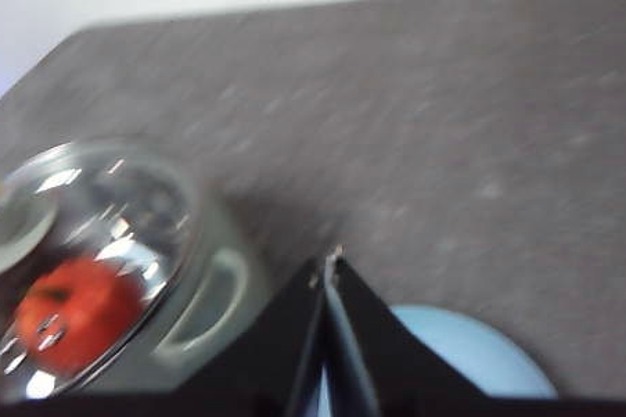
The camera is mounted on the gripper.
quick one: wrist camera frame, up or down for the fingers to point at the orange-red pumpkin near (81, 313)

down

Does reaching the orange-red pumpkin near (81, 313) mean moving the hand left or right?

left

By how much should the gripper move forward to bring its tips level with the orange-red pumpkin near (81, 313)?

22.6 centimetres

